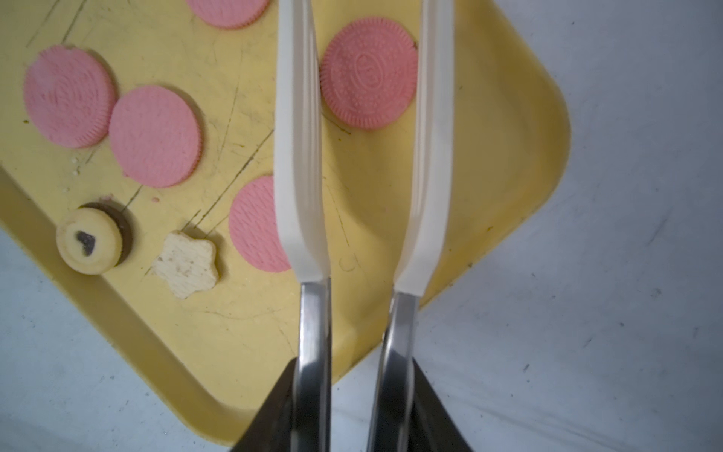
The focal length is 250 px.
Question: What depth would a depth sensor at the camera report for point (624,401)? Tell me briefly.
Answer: 12.8 cm from the camera.

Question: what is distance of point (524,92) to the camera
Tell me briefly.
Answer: It's 10.7 cm away.

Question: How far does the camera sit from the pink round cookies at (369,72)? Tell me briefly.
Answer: That's 11.2 cm.

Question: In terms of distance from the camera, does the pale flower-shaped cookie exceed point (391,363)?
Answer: Yes

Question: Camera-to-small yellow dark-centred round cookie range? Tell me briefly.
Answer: Its depth is about 12.1 cm.

